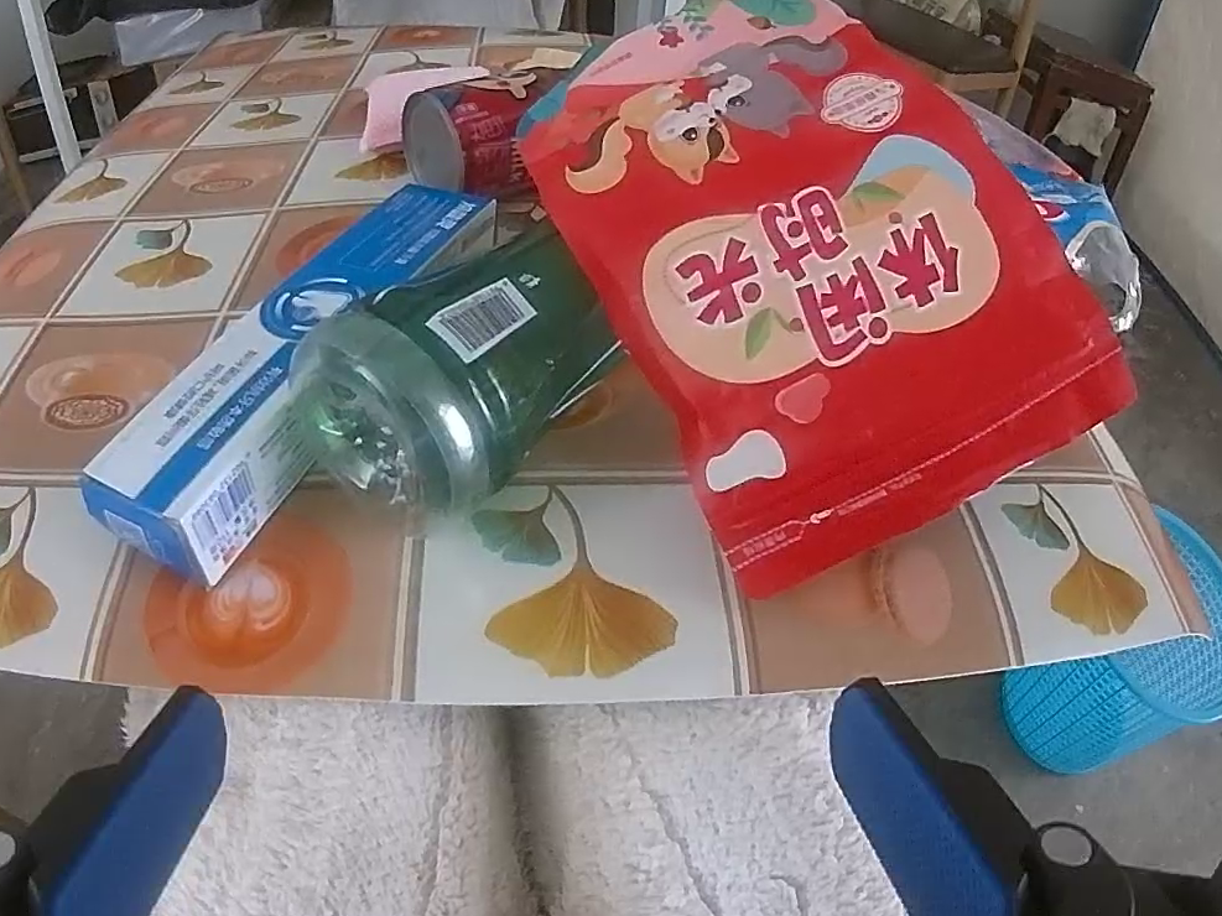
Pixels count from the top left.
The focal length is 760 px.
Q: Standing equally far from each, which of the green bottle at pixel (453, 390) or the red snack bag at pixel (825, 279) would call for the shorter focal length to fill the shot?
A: the red snack bag
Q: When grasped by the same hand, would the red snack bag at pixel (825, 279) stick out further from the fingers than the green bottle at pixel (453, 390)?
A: yes
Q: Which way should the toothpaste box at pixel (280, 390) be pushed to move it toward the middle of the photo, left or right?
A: right
